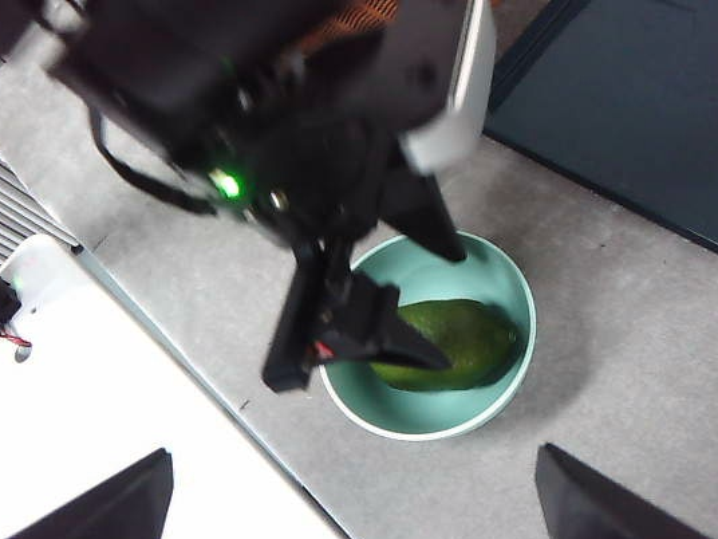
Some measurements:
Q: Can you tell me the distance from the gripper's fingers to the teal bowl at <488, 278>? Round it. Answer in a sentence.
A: The Euclidean distance from the gripper fingertips to the teal bowl at <488, 278> is 0.24 meters.
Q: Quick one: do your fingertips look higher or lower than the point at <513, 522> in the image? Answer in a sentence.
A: In the image, the fingertips appear higher than the point at <513, 522>.
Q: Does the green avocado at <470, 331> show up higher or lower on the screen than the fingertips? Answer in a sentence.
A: In the image, the green avocado at <470, 331> appears higher than the fingertips.
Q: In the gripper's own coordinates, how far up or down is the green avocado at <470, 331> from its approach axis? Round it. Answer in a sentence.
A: The TCP, moving up or down in the end effector's frame to center on the green avocado at <470, 331>, needs to go 0.05 meters down.
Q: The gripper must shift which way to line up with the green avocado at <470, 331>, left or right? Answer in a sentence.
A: To center on the green avocado at <470, 331>, the arm must translate right.
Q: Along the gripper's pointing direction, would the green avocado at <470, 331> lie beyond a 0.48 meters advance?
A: nope
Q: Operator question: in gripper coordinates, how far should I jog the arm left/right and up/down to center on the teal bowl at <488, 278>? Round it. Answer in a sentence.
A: To center the teal bowl at <488, 278> on the tool axis, the gripper moves 0.08 meters right and 0.03 meters down.
